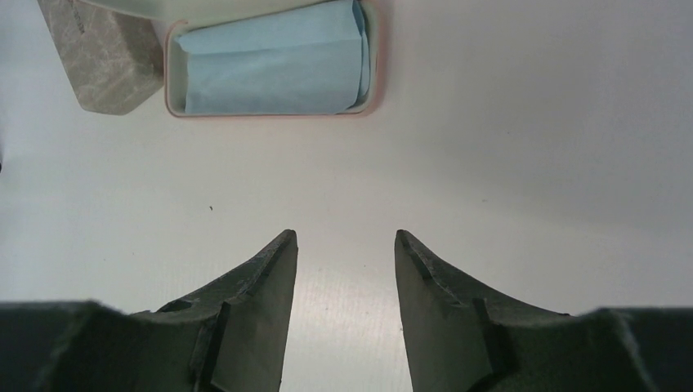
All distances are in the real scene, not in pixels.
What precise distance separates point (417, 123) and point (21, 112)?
15.15 inches

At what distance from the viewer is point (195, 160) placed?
0.268 metres

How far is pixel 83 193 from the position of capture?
0.316 metres

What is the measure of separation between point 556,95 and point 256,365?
188mm

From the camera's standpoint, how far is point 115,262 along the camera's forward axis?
1.011 feet

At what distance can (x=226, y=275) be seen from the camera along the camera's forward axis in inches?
3.72

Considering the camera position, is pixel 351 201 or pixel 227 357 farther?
pixel 351 201

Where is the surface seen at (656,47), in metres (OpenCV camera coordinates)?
(0.146, -0.071, 0.166)

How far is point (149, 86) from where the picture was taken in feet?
0.870

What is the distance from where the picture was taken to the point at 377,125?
21.6 cm

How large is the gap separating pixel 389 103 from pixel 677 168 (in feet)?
0.482

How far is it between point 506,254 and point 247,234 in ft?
0.570

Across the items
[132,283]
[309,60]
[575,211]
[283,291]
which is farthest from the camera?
[132,283]

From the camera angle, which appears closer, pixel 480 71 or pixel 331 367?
pixel 480 71

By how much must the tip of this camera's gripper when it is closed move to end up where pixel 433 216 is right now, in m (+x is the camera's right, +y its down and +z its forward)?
(0.052, -0.005, 0.059)

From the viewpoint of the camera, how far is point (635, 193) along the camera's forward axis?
0.173 meters

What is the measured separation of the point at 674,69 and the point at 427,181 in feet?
0.415

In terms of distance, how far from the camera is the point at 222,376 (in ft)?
0.201

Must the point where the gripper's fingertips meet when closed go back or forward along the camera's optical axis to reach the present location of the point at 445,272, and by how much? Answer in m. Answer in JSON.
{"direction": "back", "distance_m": 0.053}

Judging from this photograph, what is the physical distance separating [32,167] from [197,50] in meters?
0.232

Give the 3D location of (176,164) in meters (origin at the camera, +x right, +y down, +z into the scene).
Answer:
(-0.137, -0.025, 0.275)

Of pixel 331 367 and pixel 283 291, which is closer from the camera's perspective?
pixel 283 291

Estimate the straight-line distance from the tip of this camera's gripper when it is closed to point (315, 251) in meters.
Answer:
0.093

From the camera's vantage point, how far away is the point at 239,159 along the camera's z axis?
254 mm

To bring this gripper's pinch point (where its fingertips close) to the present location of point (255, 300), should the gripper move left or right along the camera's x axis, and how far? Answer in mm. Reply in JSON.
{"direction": "left", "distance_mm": 20}

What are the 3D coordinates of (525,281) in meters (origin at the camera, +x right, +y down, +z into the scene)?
(0.097, 0.047, 0.194)

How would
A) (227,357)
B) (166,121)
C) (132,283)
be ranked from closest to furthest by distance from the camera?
1. (227,357)
2. (166,121)
3. (132,283)
